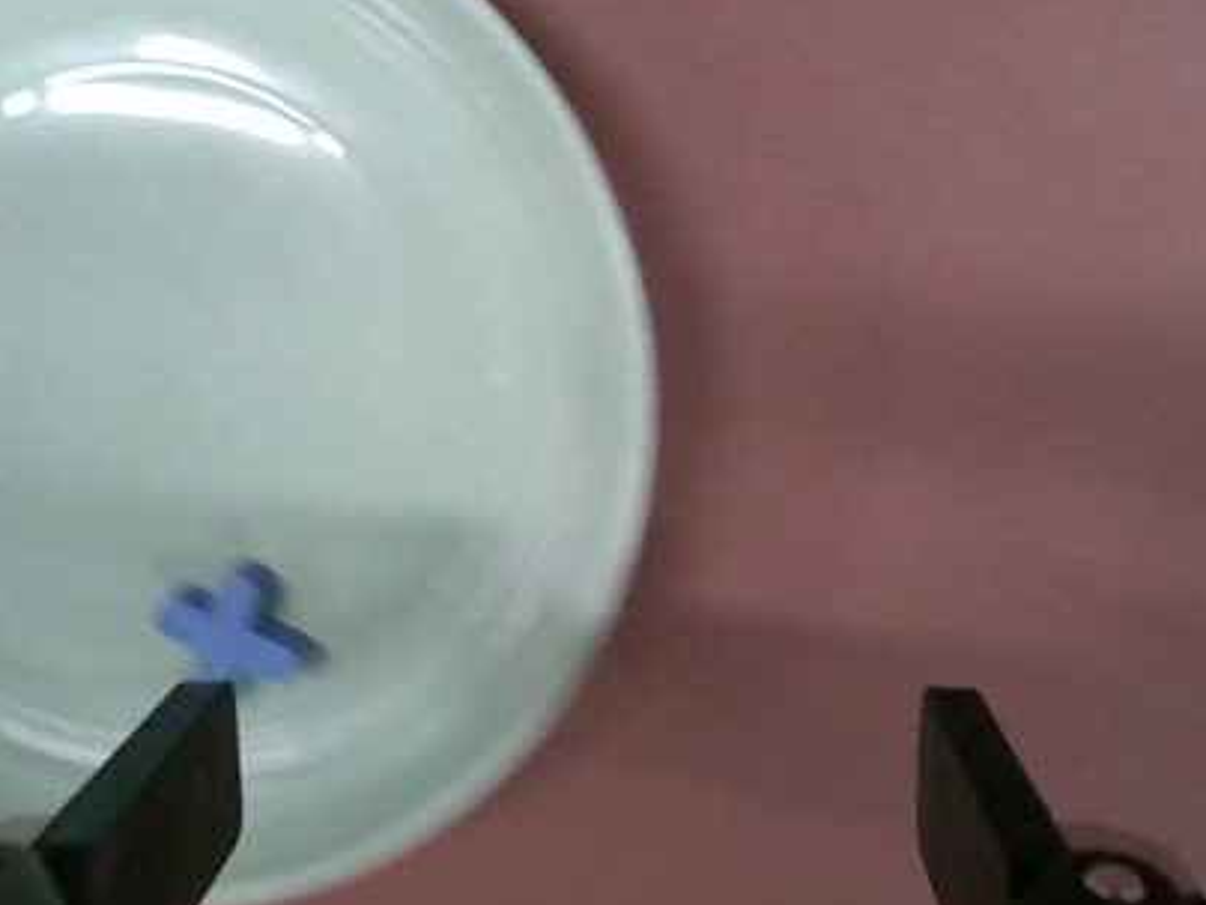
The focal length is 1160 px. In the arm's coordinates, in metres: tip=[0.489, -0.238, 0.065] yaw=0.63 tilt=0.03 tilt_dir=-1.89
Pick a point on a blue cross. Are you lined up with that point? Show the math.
Blue cross: at (228, 628)
Going straight down, the gripper lands at: (600, 637)
Offset right in the image ~ -0.075 m
Offset up in the image ~ -0.004 m
Image right, in the arm's axes = (cos(yaw), sin(yaw)) = (cos(0.63), sin(0.63)) = (0.808, 0.589)
Image up, in the arm's axes = (-sin(yaw), cos(yaw)) = (-0.589, 0.808)
Move = offset right * image right + offset up * image up = -0.075 * (0.808, 0.589) + (-0.004) * (-0.589, 0.808) = (-0.058, -0.047) m
Goal = tip + move = (0.489, -0.238) + (-0.058, -0.047) = (0.431, -0.285) m
Length of the move = sqrt((-0.058)**2 + (-0.047)**2) = 0.075 m
Lined up (within 0.02 m)? 0.075 >= 0.02, so no
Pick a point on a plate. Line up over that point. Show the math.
Plate: at (153, 240)
Going straight down, the gripper lands at: (600, 637)
Offset right in the image ~ -0.086 m
Offset up in the image ~ 0.072 m
Image right, in the arm's axes = (cos(yaw), sin(yaw)) = (cos(0.63), sin(0.63)) = (0.808, 0.589)
Image up, in the arm's axes = (-sin(yaw), cos(yaw)) = (-0.589, 0.808)
Move = offset right * image right + offset up * image up = -0.086 * (0.808, 0.589) + 0.072 * (-0.589, 0.808) = (-0.112, 0.008) m
Goal = tip + move = (0.489, -0.238) + (-0.112, 0.008) = (0.377, -0.230) m
Length of the move = sqrt((-0.112)**2 + 0.008**2) = 0.112 m
Lined up already (within 0.02 m)? 0.112 >= 0.02, so no
